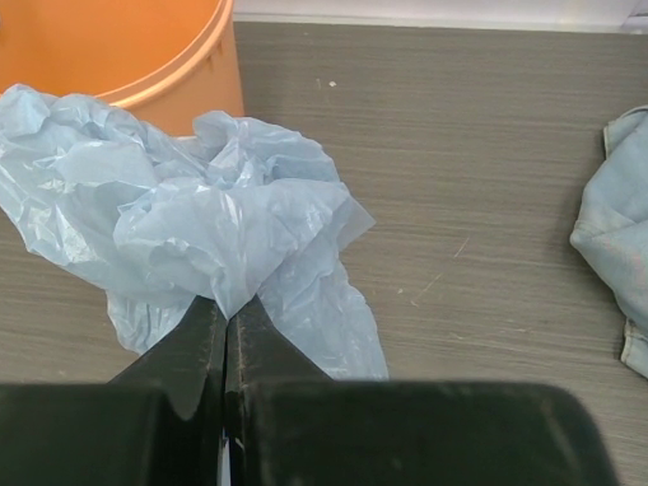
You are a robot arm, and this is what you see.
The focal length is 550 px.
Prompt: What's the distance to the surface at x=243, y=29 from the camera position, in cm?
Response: 73.9 centimetres

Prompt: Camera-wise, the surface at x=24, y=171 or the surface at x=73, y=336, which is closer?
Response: The surface at x=24, y=171

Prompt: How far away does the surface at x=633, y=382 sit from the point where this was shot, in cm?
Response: 53.6 centimetres

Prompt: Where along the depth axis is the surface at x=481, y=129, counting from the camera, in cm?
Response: 66.1 centimetres

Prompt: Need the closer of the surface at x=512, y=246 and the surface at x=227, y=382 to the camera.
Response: The surface at x=227, y=382

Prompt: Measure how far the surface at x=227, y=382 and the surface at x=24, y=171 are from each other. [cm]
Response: 9.3 centimetres

